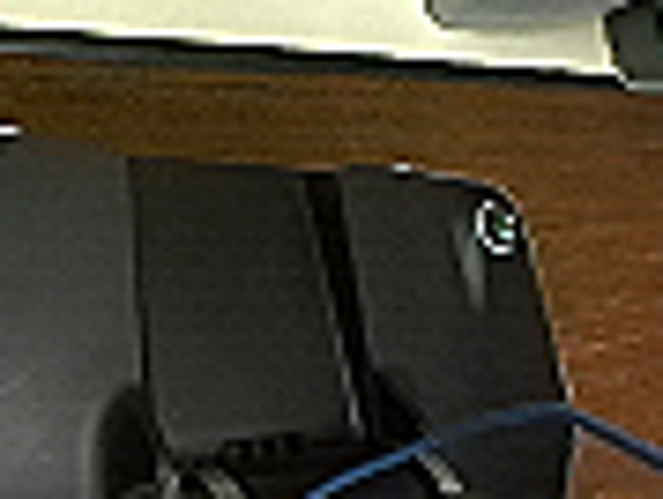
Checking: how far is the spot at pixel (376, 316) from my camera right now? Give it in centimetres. Approximately 58.8 cm.
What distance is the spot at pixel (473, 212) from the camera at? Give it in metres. Close to 0.688 m.
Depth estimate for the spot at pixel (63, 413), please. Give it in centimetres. Close to 43.6 cm.
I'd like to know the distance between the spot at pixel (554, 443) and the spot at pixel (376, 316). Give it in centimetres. I get 22.9 cm.
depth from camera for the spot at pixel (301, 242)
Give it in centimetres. Its depth is about 62.1 cm.
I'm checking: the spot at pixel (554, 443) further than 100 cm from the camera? no
